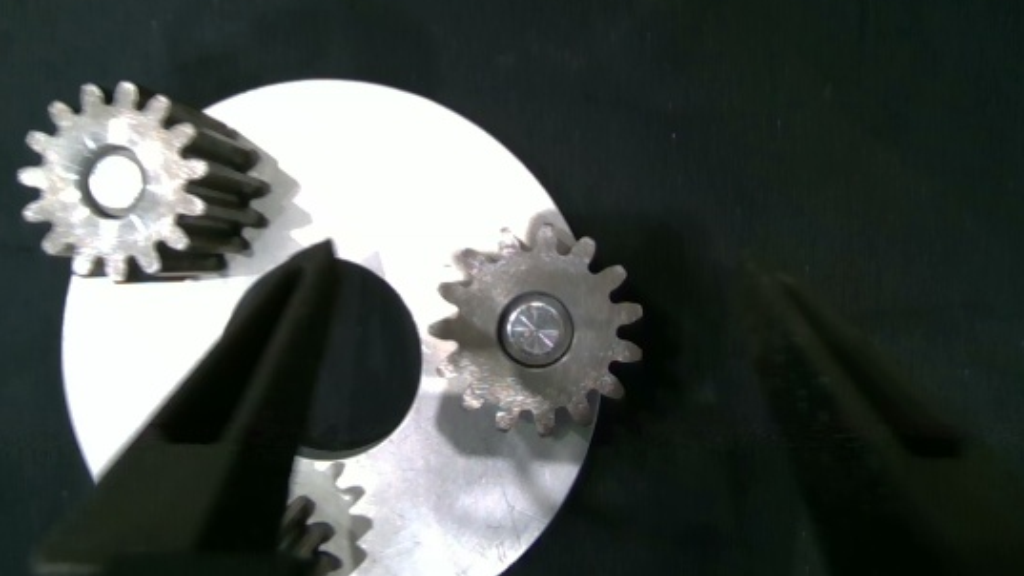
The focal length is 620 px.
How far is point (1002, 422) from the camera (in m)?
0.152
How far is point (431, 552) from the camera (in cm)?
15.6
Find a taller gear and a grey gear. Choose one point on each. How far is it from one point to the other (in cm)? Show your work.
Taller gear: pixel (115, 182), depth: about 13.0 cm
Grey gear: pixel (531, 330), depth: about 12.8 cm
Offset across the image: about 9.3 cm
Depth offset = 13.0 - 12.8 = 0.2 cm
Distance = sqrt(offset across the image^2 + depth offset^2) = sqrt(9.3^2 + 0.2^2) = 9.3 cm
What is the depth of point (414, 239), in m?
0.154
